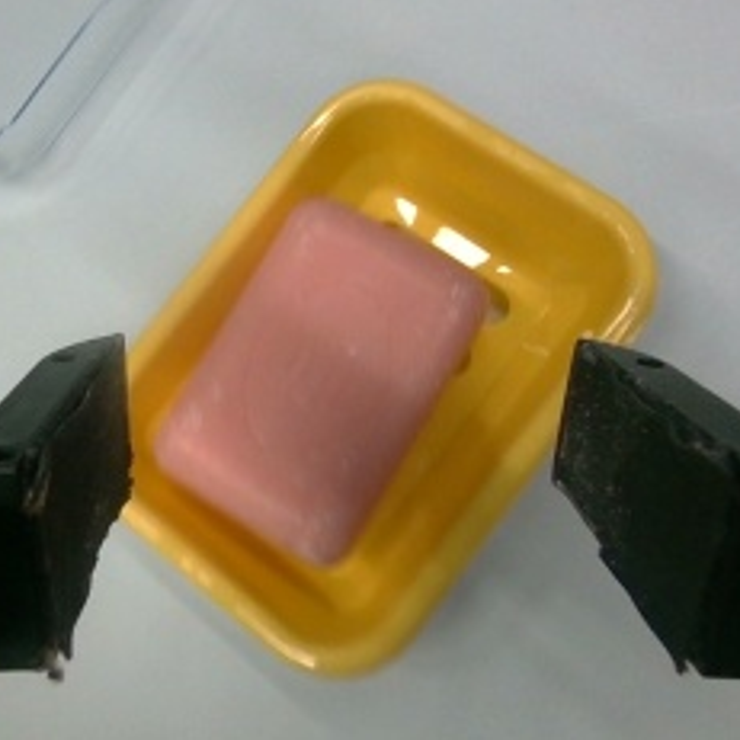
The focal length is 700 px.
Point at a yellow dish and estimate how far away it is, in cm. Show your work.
Position in the image: (571, 277)
Endpoints: (200, 590), (526, 150)
Apparent size = sqrt((526 - 200)^2 + (590 - 150)^2) = 548 px
True size: about 12.8 cm
Depth = focal length * true size / apparent size = 700 * 12.8 / 548 = 16.4 cm
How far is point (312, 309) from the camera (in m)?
0.161
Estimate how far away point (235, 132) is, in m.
0.218
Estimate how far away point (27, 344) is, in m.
0.217
